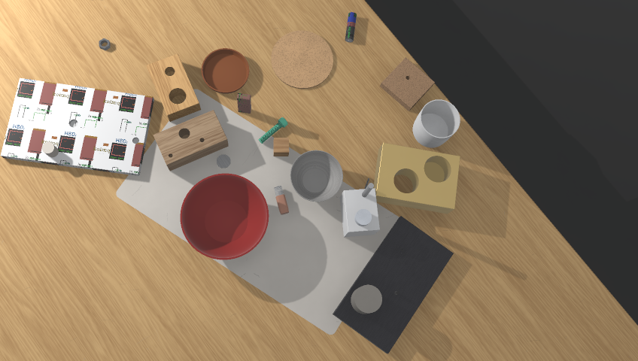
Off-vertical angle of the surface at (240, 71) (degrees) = 90
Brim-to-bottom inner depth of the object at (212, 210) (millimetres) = 46
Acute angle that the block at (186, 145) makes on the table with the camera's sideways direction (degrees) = 26
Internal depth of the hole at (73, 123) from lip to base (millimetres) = 5
